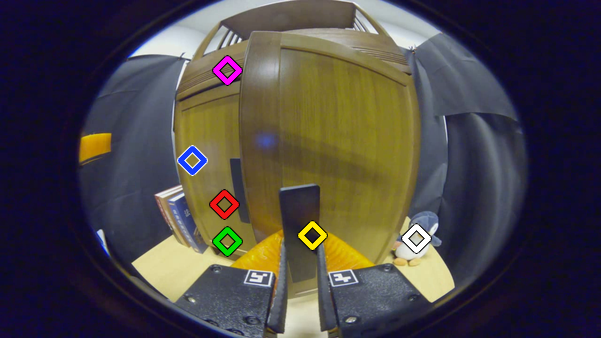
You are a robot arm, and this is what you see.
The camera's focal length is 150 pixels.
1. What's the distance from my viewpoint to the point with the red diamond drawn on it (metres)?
0.328
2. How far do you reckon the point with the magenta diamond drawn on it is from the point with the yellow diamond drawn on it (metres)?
0.385
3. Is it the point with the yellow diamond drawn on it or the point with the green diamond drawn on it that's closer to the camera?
point with the yellow diamond drawn on it
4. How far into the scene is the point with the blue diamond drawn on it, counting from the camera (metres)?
0.306
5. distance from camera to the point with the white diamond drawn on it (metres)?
0.329
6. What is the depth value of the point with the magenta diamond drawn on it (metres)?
0.234
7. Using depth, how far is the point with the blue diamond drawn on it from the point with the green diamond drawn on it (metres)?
0.286
